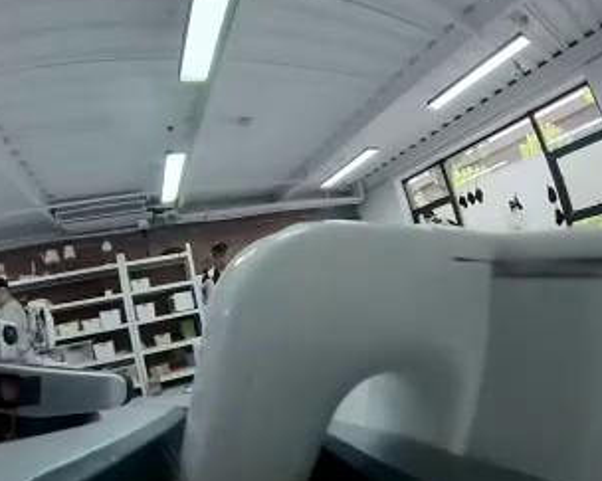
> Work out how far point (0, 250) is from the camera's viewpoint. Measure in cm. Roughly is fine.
Point (0, 250) sits about 314 centimetres away.
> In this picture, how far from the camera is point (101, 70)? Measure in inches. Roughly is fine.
About 72 inches.
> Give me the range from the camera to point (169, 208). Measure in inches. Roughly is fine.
Looks like 174 inches.
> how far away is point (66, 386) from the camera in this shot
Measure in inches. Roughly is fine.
Depth: 5 inches.
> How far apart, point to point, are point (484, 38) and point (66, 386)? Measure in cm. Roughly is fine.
Around 366 centimetres.
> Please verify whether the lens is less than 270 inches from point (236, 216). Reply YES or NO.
YES.
